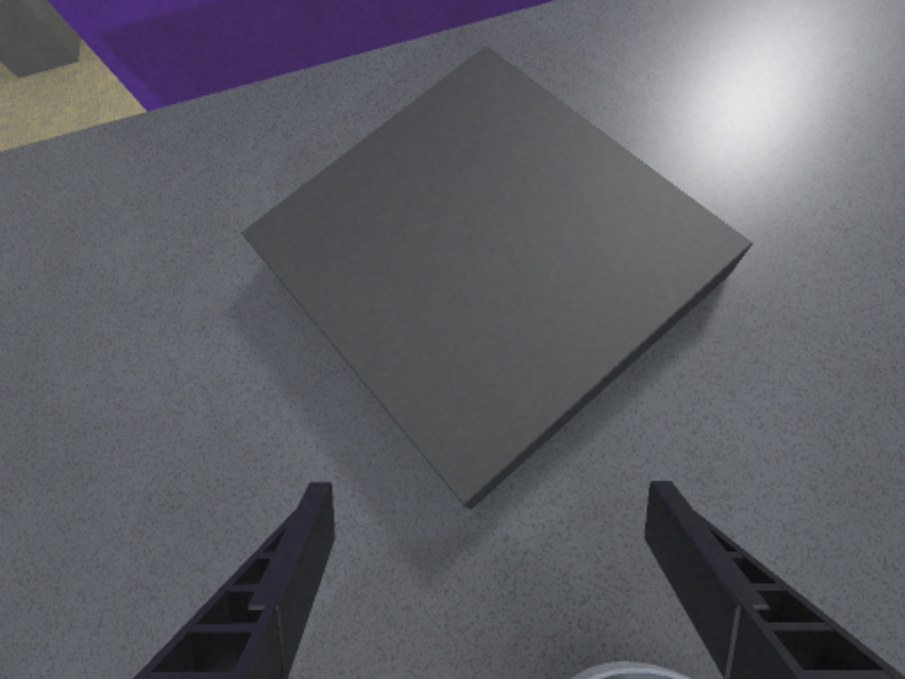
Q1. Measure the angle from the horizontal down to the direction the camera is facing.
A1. 68°

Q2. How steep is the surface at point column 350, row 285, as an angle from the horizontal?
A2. 0°

